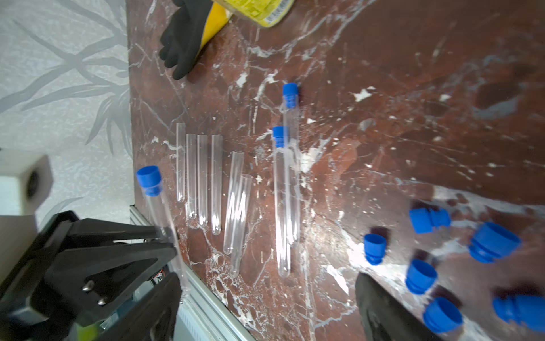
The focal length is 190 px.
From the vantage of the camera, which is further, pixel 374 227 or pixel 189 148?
pixel 189 148

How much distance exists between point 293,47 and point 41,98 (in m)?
0.714

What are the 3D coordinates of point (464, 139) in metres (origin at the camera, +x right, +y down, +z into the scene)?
(0.126, -0.019, 0.121)

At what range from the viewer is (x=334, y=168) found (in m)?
0.180

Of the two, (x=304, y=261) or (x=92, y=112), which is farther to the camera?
(x=92, y=112)

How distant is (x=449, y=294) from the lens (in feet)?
0.434

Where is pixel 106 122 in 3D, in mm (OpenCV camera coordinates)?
(-516, -149, 620)

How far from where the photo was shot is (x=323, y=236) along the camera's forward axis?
0.193 m

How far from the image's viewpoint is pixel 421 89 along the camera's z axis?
13.3cm

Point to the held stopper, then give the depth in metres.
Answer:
(149, 180), 0.144 metres

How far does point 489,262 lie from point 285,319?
203 mm

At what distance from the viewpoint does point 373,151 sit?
15.7 centimetres

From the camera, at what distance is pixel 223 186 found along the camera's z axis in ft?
0.983

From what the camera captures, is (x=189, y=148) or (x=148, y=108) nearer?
(x=189, y=148)

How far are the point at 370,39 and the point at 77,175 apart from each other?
0.809 metres

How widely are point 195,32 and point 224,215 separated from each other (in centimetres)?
25.4

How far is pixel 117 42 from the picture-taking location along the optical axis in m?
0.604

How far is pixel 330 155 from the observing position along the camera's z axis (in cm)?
18.1
